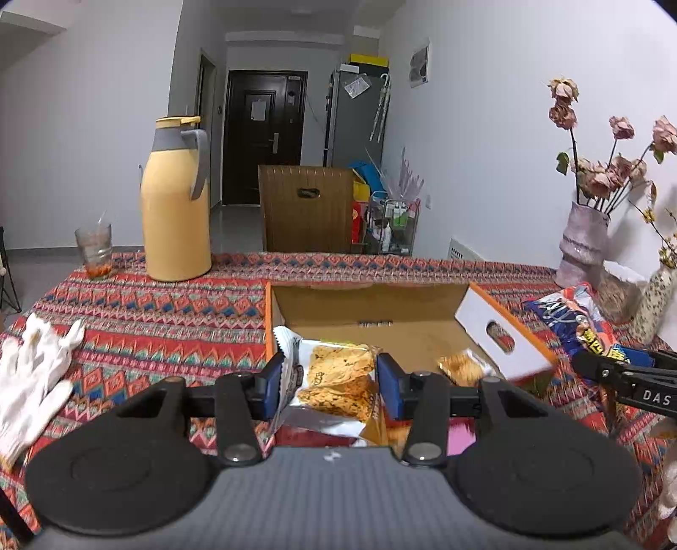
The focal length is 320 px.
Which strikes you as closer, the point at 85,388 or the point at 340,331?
the point at 85,388

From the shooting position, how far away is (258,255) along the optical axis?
69.4cm

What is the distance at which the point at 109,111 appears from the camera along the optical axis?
1945mm

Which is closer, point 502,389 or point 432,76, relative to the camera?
point 502,389

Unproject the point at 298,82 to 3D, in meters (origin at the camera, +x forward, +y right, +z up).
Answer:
(4.015, -0.523, 2.984)

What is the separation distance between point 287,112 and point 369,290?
15.098 feet

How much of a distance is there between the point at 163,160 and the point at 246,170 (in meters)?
4.396

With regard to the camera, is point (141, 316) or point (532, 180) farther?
point (532, 180)

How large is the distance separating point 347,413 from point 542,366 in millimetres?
316

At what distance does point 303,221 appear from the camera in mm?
1212

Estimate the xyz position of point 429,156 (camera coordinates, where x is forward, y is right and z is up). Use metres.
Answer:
(1.942, 0.643, 0.850)

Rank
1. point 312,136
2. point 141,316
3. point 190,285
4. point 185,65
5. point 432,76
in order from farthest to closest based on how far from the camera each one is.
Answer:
point 312,136 → point 185,65 → point 432,76 → point 190,285 → point 141,316

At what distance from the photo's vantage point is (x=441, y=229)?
1.815 meters

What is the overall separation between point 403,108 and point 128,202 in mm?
2547

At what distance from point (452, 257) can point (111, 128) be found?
9.479 feet

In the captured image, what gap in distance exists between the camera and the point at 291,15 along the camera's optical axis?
2898 mm

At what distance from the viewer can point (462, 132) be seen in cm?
150.9

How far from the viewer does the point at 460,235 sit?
5.216 feet

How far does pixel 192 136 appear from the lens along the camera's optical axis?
47.0 cm

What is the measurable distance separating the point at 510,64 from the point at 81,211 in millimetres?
3456

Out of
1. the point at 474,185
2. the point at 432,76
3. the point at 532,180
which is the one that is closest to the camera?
the point at 532,180

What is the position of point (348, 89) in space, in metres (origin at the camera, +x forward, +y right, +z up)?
(2.640, 0.147, 1.855)

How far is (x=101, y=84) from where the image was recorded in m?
1.802
